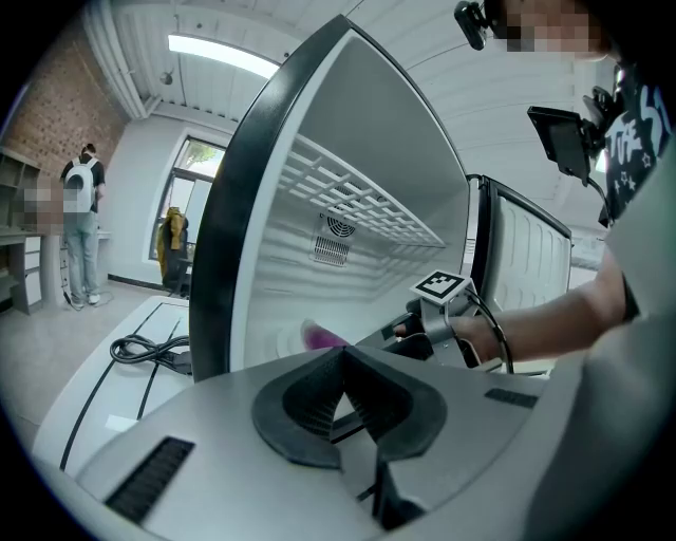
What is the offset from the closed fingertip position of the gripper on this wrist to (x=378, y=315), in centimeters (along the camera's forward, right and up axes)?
(33.4, 10.4, -7.9)

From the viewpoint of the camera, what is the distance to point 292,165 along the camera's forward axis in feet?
0.494

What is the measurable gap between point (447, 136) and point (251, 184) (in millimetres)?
328

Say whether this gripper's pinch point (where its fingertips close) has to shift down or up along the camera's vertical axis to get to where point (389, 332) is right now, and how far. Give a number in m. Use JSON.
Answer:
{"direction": "down", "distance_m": 0.031}

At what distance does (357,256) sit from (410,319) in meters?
0.232

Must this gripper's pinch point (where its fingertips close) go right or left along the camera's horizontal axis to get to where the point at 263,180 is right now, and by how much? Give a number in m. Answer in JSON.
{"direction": "left", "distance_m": 0.047}

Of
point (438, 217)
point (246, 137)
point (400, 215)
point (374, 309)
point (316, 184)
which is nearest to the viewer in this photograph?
point (246, 137)

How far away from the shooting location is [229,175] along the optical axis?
0.204 feet

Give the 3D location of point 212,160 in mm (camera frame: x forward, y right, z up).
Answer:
(2079, -2285, 1977)

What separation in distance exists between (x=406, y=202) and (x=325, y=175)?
12.95 inches

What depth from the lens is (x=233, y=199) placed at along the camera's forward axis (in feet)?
0.213

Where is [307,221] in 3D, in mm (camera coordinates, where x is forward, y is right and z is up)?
(306, -63, 96)

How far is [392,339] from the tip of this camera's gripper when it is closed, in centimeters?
10.8

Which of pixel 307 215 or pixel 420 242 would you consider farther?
pixel 420 242

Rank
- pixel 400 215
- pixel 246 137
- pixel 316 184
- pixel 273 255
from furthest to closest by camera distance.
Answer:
pixel 273 255
pixel 400 215
pixel 316 184
pixel 246 137

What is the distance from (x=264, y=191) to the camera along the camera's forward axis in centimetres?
7.2

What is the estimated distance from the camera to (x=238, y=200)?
0.217 ft

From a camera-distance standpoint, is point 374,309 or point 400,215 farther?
point 374,309

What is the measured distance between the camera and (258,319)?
10.89 inches

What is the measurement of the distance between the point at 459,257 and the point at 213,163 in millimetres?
3637

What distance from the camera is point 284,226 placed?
281mm

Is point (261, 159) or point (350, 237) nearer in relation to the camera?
point (261, 159)

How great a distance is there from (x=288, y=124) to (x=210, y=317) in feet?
0.369

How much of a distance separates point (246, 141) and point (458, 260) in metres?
0.395

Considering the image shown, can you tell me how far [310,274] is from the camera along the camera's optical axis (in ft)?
1.090

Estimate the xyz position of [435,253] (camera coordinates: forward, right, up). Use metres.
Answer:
(0.345, 0.228, 0.039)

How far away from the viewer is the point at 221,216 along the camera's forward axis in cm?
6.3
